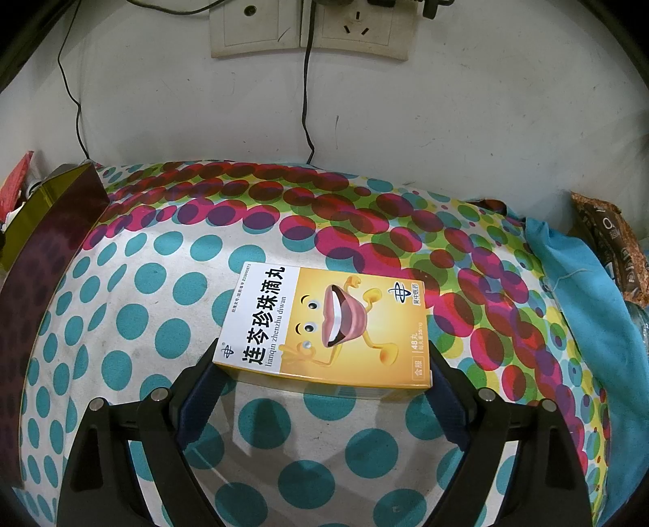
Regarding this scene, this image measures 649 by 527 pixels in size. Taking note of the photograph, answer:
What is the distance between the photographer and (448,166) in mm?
194

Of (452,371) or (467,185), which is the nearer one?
(452,371)

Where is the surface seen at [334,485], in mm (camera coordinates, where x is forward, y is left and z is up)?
(79, -4, -90)

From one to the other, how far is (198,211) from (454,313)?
7.85 inches

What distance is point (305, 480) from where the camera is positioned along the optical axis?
0.080 metres

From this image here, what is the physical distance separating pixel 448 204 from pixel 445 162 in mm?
40

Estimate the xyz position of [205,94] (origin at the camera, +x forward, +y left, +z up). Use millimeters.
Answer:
(176, 116, 177)

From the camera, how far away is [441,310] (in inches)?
5.31

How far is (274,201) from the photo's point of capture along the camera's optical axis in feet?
0.617

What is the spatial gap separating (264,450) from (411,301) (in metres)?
0.093

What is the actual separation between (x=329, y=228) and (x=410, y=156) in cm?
10.9

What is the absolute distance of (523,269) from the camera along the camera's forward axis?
16.1 cm

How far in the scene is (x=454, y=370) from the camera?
82 mm

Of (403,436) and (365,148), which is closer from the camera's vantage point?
(403,436)

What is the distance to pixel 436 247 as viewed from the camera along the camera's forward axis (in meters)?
0.167

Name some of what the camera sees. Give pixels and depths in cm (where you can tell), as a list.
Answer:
- wall socket plate (330, 38)
- yellow medicine box (324, 324): 9.6 cm

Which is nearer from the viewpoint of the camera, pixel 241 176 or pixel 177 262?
pixel 177 262

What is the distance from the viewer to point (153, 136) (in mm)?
214
